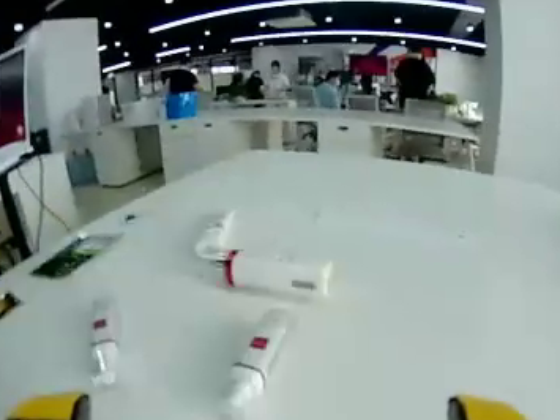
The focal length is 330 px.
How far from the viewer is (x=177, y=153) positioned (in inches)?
120.89

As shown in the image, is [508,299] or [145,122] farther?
[145,122]

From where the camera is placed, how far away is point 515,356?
0.254m

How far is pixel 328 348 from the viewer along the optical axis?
29.6 cm

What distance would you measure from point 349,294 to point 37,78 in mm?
4822

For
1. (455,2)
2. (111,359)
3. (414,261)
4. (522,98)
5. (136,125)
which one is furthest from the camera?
(455,2)

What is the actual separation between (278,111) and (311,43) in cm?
306.0

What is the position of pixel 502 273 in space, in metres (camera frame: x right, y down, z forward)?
(0.327, 0.082, 0.400)

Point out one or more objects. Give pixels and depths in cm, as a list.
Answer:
- red-banded tube [281,273]: 37.9 cm
- white tube [215,236]: 48.7 cm

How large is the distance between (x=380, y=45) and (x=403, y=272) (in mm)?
6243

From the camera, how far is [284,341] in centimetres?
29.3

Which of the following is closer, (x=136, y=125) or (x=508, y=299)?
(x=508, y=299)

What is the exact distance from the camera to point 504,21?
1.763m

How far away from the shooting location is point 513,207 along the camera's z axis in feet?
2.169

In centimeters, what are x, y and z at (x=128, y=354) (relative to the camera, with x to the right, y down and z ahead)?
(-15.3, 14.3, 28.6)

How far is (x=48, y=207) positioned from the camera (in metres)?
1.750

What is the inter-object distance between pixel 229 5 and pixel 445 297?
18.455 feet

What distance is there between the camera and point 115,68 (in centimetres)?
527.8
